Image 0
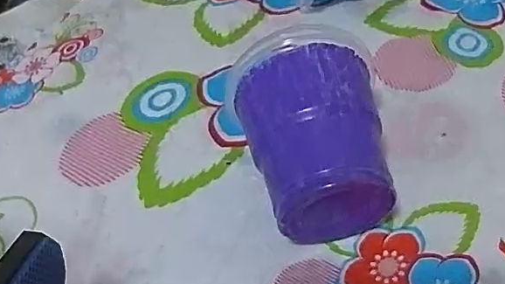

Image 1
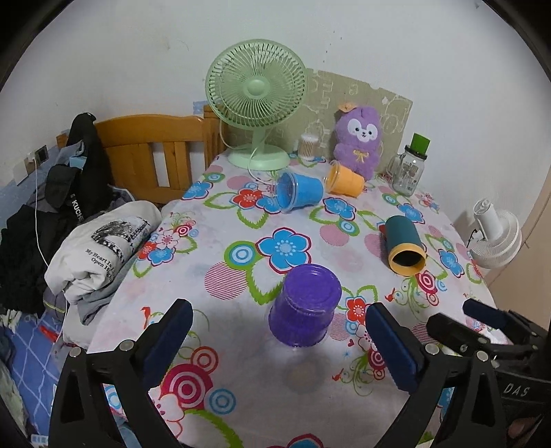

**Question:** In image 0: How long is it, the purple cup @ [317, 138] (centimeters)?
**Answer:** 9.1 centimeters

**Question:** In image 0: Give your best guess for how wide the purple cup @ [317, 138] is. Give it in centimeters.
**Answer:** 5.9 centimeters

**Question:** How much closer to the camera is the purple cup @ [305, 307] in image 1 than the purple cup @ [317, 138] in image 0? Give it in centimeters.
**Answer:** 5.6 centimeters

